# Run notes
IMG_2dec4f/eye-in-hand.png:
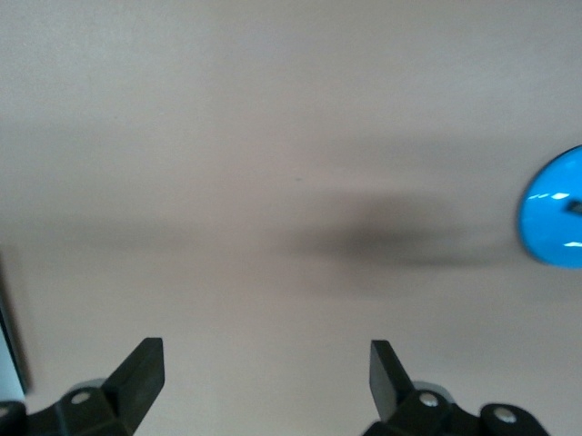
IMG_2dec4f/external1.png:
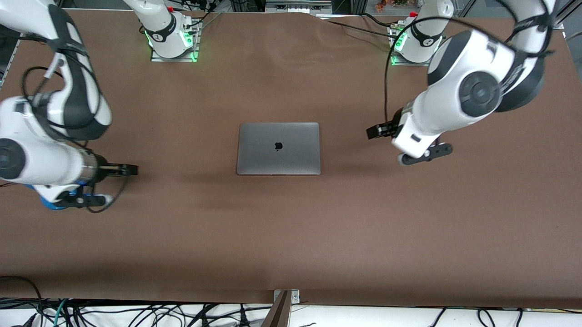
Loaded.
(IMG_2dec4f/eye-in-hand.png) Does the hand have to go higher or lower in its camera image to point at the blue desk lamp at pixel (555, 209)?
Up
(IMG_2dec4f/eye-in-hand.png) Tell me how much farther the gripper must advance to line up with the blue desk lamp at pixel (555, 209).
0.203 m
